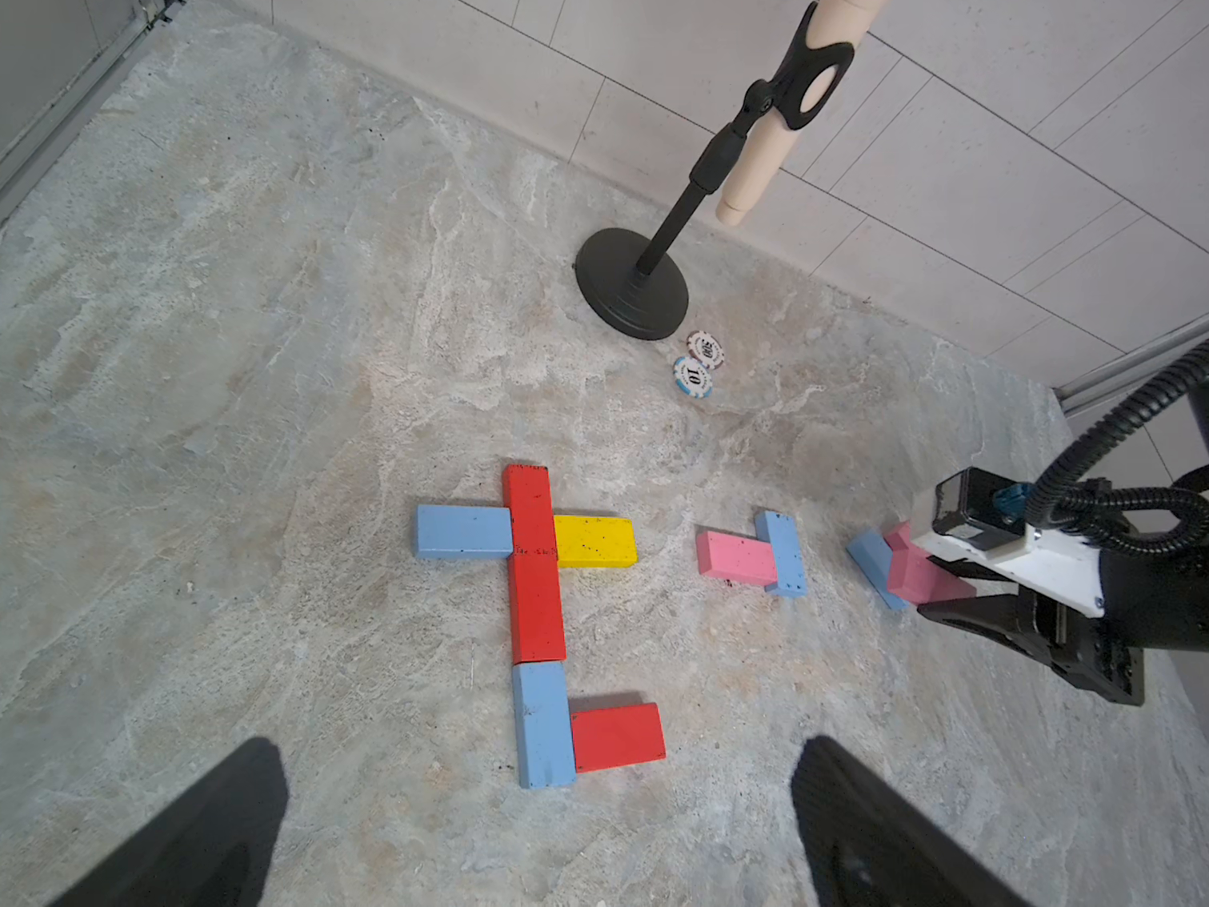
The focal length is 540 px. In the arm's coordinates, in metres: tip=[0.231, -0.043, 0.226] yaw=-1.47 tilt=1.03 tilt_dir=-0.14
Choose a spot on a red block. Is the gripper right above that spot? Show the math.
Red block: pixel (619, 735)
Where the gripper would land: (383, 765)
Offset right in the image ≈ 0.131 m
Offset up in the image ≈ 0.014 m
Image right, in the arm's axes = (cos(yaw), sin(yaw)) = (cos(-1.47), sin(-1.47)) = (0.101, -0.995)
Image up, in the arm's axes = (-sin(yaw), cos(yaw)) = (0.995, 0.101)
Move = offset right × image right + offset up × image up = 0.131 × (0.101, -0.995) + 0.014 × (0.995, 0.101) = (0.027, -0.129) m
Goal = tip + move = (0.231, -0.043) + (0.027, -0.129) = (0.258, -0.172) m
Distance to move = √(0.027² + (-0.129)²) = 0.132 m
Lined up (within 0.02 m)? 0.132 ≥ 0.02, so no
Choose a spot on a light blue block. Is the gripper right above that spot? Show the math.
Light blue block: pixel (544, 732)
Where the gripper would land: (383, 765)
Offset right in the image ≈ 0.084 m
Offset up in the image ≈ 0.015 m
Image right, in the arm's axes = (cos(yaw), sin(yaw)) = (cos(-1.47), sin(-1.47)) = (0.101, -0.995)
Image up, in the arm's axes = (-sin(yaw), cos(yaw)) = (0.995, 0.101)
Move = offset right × image right + offset up × image up = 0.084 × (0.101, -0.995) + 0.015 × (0.995, 0.101) = (0.023, -0.082) m
Goal = tip + move = (0.231, -0.043) + (0.023, -0.082) = (0.254, -0.125) m
Distance to move = √(0.023² + (-0.082)²) = 0.085 m
Lined up (within 0.02 m)? 0.085 ≥ 0.02, so no
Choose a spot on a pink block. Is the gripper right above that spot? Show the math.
Pink block: pixel (731, 558)
Where the gripper would land: (383, 765)
Offset right in the image ≈ 0.232 m
Offset up in the image ≈ 0.124 m
Image right, in the arm's axes = (cos(yaw), sin(yaw)) = (cos(-1.47), sin(-1.47)) = (0.101, -0.995)
Image up, in the arm's axes = (-sin(yaw), cos(yaw)) = (0.995, 0.101)
Move = offset right × image right + offset up × image up = 0.232 × (0.101, -0.995) + 0.124 × (0.995, 0.101) = (0.147, -0.218) m
Goal = tip + move = (0.231, -0.043) + (0.147, -0.218) = (0.378, -0.261) m
Distance to move = √(0.147² + (-0.218)²) = 0.263 m
Lined up (within 0.02 m)? 0.263 ≥ 0.02, so no
